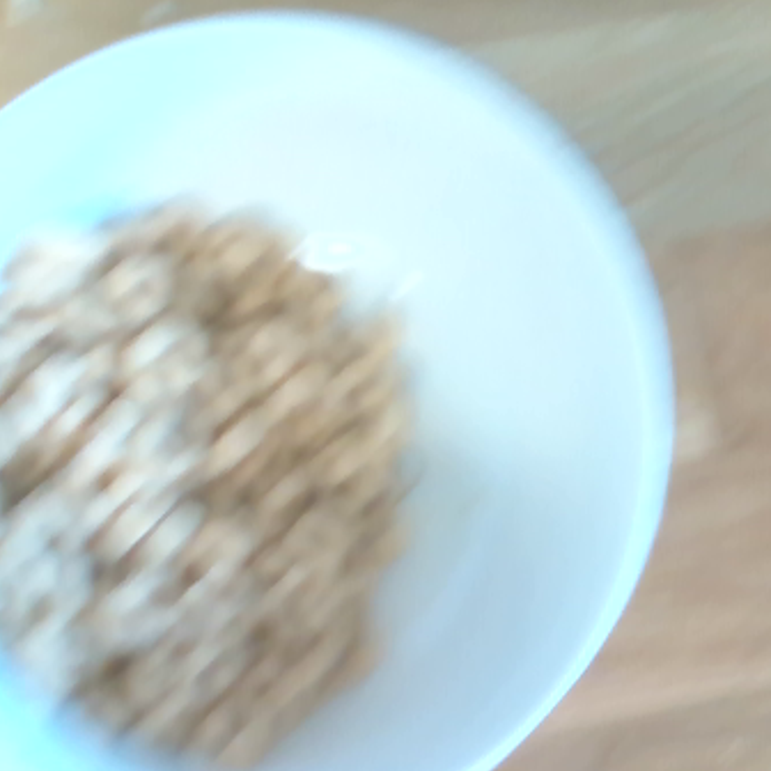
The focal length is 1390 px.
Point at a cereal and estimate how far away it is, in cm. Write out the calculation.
Pixel: (173, 508)
Edge pixels: (138, 744), (216, 215)
Size in pixels = √((216 - 138)² + (744 - 215)²) = 535 px
Physical size ≈ 10.6 cm
Depth = focal length × physical size / size in pixels = 1390 × 10.6 / 535 = 27.5 cm
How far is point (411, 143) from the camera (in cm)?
26.8
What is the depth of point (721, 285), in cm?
30.9
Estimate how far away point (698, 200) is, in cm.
31.2
